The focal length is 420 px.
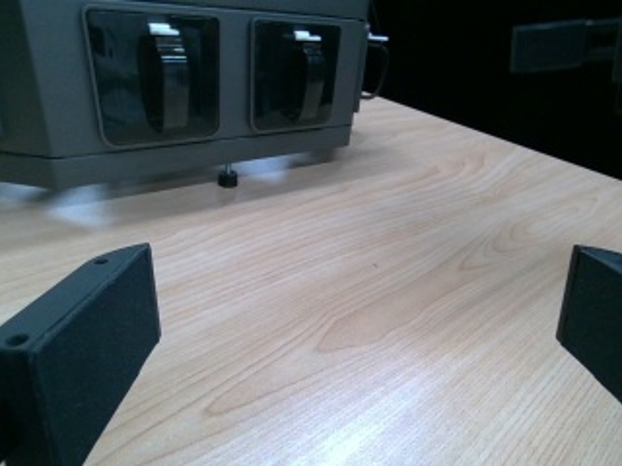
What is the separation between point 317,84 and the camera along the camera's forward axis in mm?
337

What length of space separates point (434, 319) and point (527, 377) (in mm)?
54

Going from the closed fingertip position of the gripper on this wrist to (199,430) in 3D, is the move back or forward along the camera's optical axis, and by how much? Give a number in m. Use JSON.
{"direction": "forward", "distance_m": 0.049}

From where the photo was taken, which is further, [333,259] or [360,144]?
[360,144]

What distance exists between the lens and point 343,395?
0.184 metres

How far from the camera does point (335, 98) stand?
1.249 ft

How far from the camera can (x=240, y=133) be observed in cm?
34.0

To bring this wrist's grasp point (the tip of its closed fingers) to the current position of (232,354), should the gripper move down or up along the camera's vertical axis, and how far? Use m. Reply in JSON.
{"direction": "down", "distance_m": 0.050}

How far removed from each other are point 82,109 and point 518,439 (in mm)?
298

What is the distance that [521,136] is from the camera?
105.3cm

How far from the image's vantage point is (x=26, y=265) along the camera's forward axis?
0.770 ft

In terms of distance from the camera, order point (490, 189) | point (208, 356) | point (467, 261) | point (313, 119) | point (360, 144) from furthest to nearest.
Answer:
1. point (360, 144)
2. point (490, 189)
3. point (313, 119)
4. point (467, 261)
5. point (208, 356)

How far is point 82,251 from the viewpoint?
255 millimetres

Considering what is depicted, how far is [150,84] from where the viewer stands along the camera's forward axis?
276mm

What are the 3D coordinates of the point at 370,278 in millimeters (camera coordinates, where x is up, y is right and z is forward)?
(-29, 37, 263)

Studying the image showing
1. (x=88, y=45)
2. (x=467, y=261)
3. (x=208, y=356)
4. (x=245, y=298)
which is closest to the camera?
(x=208, y=356)

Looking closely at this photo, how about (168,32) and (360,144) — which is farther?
(360,144)

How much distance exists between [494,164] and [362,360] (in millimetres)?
383

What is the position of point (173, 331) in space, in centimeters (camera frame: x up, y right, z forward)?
(-4.7, -6.6, 20.3)

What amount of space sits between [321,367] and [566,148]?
0.990 metres

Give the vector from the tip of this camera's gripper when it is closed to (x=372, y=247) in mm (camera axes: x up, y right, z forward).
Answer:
(-4, 31, 184)

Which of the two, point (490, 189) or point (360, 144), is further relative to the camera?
point (360, 144)

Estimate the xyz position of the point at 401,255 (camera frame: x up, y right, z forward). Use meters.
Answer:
(-0.016, 0.063, 0.292)

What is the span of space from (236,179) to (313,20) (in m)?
0.143

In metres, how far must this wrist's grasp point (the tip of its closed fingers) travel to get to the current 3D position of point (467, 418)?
0.115

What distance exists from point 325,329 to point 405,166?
28.1cm

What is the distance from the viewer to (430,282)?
10.57 inches
